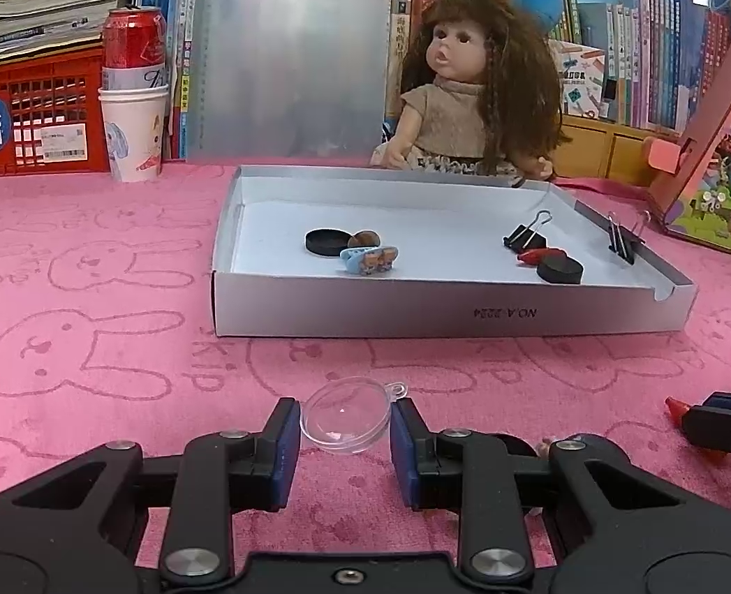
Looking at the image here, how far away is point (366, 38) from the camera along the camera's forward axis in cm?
55.6

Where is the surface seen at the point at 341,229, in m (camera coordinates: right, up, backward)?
(-0.019, 0.053, -0.410)

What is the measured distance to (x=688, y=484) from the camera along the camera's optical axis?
0.620 feet

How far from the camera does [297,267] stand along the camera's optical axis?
0.338 metres

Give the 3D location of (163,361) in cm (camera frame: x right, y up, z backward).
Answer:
(-9.7, -3.1, -23.6)

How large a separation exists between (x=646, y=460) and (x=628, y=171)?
56.4 cm

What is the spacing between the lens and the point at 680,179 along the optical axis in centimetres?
49.0

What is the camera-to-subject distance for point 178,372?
230 mm

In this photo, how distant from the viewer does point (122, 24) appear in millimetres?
417

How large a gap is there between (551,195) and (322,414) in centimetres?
36.6

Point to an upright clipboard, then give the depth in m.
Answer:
[292,41], 0.549 m

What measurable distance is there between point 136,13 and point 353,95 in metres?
0.266

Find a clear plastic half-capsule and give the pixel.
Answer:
[346,418]

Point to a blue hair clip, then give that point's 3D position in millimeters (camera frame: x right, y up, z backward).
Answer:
[369, 259], at (3, 24, -331)

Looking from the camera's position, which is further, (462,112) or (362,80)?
(362,80)

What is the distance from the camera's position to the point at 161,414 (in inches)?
8.02

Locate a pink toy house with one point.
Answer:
(729, 160)

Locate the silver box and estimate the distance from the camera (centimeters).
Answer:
[449,322], 27.2 centimeters

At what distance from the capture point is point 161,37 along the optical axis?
0.452m

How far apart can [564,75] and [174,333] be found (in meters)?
0.586

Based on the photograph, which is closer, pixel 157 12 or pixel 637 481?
pixel 637 481

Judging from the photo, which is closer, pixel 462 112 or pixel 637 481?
pixel 637 481

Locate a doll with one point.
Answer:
[463,90]
